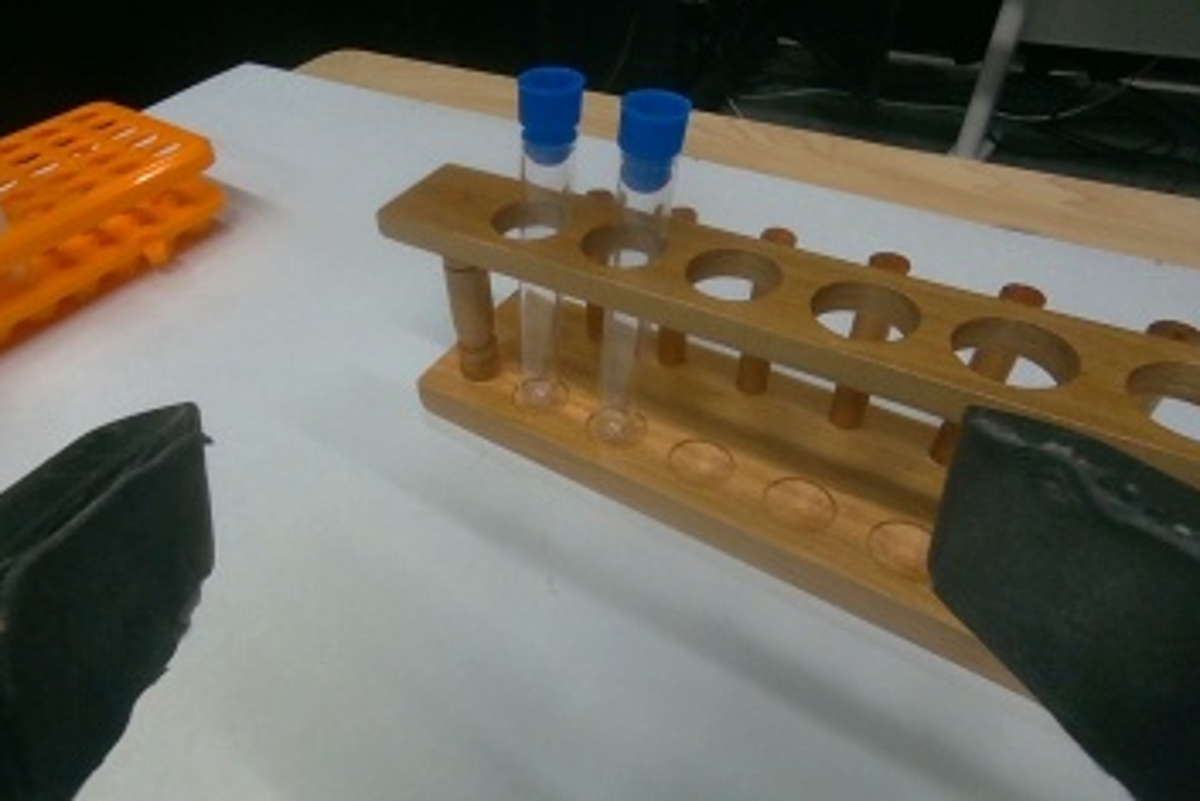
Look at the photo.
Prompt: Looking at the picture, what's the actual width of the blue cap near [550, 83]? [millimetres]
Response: 15 mm

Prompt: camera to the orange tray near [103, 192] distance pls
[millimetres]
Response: 348 mm

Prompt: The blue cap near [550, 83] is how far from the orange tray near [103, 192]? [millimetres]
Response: 258 mm

